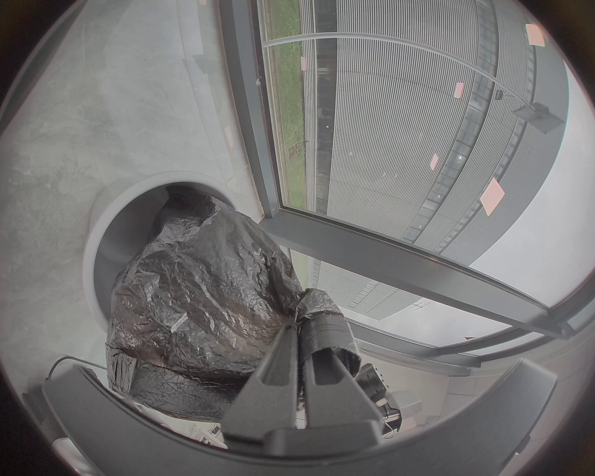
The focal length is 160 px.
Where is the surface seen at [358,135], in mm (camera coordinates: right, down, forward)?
(176, -296, 393)

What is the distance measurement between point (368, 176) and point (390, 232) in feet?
0.842

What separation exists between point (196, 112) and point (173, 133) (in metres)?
0.077

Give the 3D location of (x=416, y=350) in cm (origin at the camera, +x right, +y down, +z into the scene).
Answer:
(135.3, 125.7, 131.7)

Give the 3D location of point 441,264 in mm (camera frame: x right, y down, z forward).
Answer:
(580, 102, 507)

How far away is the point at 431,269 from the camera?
50.6 centimetres

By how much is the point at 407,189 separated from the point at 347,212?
0.788ft

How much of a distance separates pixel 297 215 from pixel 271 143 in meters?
0.325

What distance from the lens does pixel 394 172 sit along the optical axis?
40.4cm

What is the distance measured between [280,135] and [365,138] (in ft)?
0.873

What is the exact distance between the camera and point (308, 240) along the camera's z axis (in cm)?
63.1

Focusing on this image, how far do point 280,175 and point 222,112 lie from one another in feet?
1.018

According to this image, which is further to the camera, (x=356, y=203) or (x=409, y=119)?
(x=356, y=203)

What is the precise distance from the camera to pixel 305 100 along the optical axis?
359 mm

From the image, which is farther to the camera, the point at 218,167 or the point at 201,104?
the point at 218,167

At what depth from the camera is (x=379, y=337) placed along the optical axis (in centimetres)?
154.1

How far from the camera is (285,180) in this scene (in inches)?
24.23

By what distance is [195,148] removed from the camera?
0.318 metres

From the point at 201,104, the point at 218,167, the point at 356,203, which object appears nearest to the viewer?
the point at 201,104

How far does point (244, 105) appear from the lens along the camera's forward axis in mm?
345

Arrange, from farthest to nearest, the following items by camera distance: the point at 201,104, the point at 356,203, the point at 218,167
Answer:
1. the point at 356,203
2. the point at 218,167
3. the point at 201,104

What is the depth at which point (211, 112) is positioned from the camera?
30.4 cm

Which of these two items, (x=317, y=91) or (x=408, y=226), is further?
(x=408, y=226)
